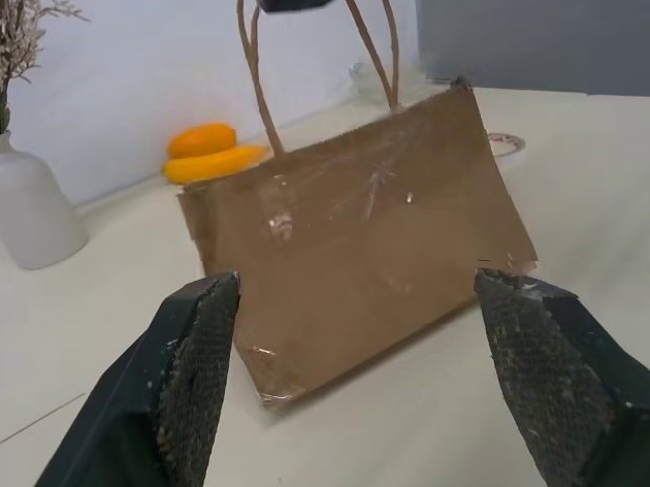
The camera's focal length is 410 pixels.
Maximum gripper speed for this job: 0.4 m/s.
**Question:** Tell me how far it is between the point at (x=214, y=163) and the surface at (x=397, y=330). Report lengths in mm. Roughly is fine.
**Answer:** 449 mm

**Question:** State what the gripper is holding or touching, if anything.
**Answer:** Nothing clearly in its grip

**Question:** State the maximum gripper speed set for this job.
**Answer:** The maximum gripper speed is 0.4 m/s.

**Question:** The surface at (x=528, y=385) — depth in mm? Roughly is fine.
**Answer:** 75 mm

**Question:** Please tell me the depth of the orange fruit at (x=202, y=137) as seen from the camera. Report lengths in mm. Roughly is fine.
**Answer:** 665 mm

**Question:** Which sits in front relative to the camera, the point at (x=214, y=163) or the surface at (x=190, y=476)?
**Answer:** the surface at (x=190, y=476)

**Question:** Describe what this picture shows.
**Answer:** A brown paper bag with twisted handles is tilted over a pale tabletop between two dark gripper fingers, with a white vase and yellow-orange items behind it.

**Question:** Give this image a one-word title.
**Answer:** Bag

